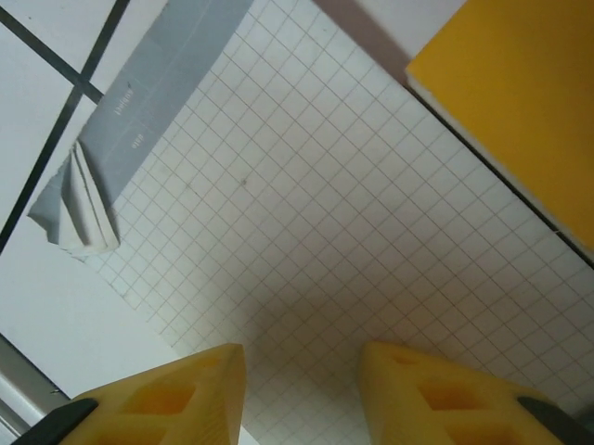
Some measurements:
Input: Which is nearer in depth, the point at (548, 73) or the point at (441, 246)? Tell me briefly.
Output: Looks like the point at (548, 73).
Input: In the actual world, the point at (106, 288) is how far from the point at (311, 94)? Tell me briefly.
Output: About 90mm.
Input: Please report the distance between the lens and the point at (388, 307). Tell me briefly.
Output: 95mm from the camera.
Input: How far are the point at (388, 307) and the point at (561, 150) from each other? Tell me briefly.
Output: They're about 51mm apart.
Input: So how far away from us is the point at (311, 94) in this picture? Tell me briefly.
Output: Estimated at 88mm.
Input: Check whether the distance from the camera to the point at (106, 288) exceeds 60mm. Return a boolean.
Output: true
